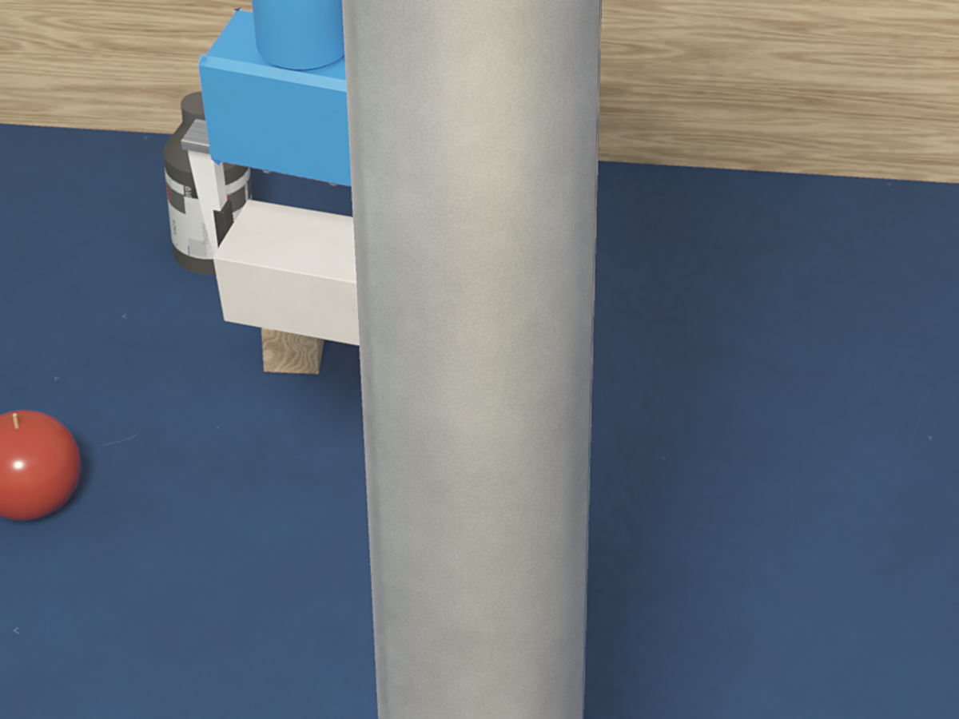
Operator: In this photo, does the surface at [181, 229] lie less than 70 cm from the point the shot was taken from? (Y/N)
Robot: N
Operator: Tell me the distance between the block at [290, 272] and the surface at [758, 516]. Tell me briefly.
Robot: About 40.4 cm.
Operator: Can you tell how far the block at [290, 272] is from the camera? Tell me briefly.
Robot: Approximately 94.8 cm.
